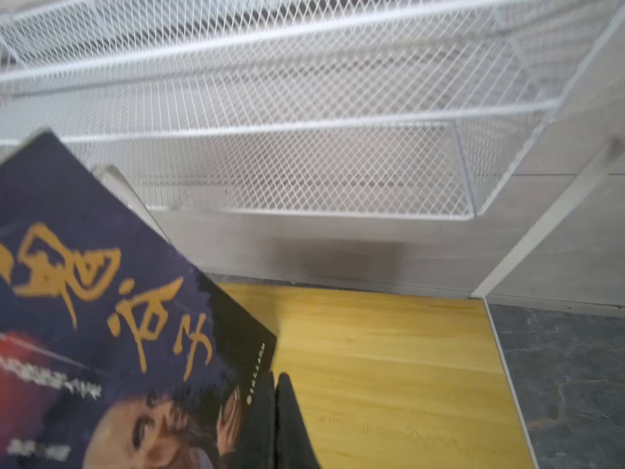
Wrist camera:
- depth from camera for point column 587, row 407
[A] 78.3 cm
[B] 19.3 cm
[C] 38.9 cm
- C
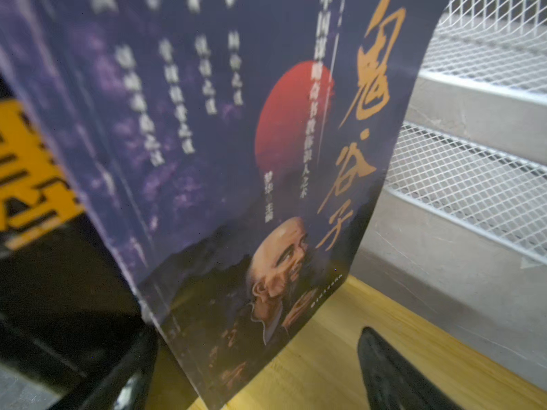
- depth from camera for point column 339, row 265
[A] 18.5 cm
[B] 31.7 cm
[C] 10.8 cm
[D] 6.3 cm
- A
